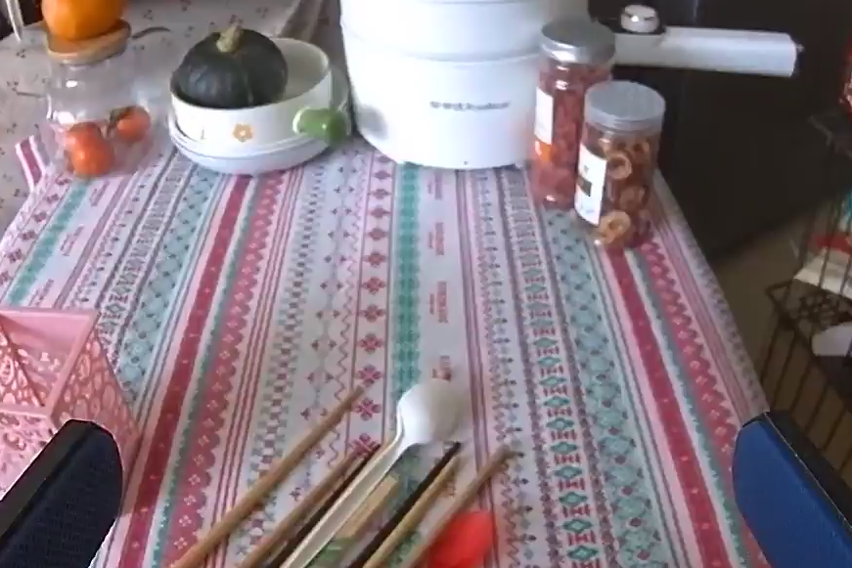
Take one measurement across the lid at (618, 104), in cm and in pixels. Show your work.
Real span ≈ 5.8 cm
Edge pixels: (585, 102), (664, 109)
Span in pixels = √((664 − 585)² + (109 − 102)²) = 79 px
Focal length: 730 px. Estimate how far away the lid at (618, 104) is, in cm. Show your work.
Distance = focal length × real span / span in pixels = 730 × 5.8 / 79 = 53.6 cm
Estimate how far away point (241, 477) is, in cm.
38.9
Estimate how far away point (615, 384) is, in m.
0.442
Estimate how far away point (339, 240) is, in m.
0.575
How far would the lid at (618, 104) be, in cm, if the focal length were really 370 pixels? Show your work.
Distance = focal length × real span / span in pixels = 370 × 5.8 / 79 = 27.2 cm
